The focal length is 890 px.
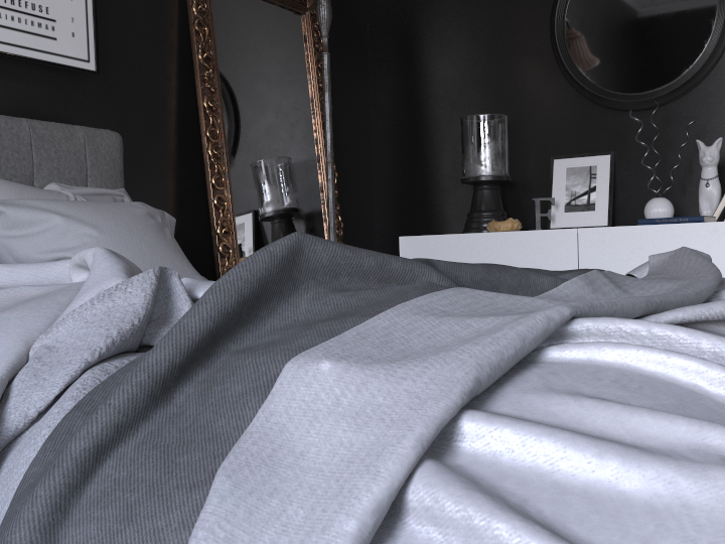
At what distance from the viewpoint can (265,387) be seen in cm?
94

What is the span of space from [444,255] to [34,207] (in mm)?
2201

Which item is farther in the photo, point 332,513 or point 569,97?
point 569,97

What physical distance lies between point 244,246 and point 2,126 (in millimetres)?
1293

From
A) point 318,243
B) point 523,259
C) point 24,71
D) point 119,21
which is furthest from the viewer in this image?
point 523,259

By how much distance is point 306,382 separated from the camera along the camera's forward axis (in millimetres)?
890

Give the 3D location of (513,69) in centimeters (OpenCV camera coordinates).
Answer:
(82, -110, 482)

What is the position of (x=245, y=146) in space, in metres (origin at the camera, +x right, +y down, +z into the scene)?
(-0.54, -0.58, 4.15)

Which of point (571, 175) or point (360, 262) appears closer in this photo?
point (360, 262)

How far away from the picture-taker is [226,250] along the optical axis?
3.95 m

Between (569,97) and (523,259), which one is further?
(569,97)

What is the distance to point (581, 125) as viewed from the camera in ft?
15.2

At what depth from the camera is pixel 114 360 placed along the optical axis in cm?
124

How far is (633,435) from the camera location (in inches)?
30.8

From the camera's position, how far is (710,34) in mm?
4248

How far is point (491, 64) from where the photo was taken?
489 cm

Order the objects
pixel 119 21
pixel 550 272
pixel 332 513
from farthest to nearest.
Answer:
1. pixel 119 21
2. pixel 550 272
3. pixel 332 513

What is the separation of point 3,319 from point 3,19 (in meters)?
2.12

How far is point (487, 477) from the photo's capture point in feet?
2.52

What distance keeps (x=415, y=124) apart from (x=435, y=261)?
12.7 feet

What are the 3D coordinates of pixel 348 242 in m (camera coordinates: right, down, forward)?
(-0.08, -0.17, 5.07)

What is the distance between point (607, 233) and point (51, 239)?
2.39 m

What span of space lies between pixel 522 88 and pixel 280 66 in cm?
131
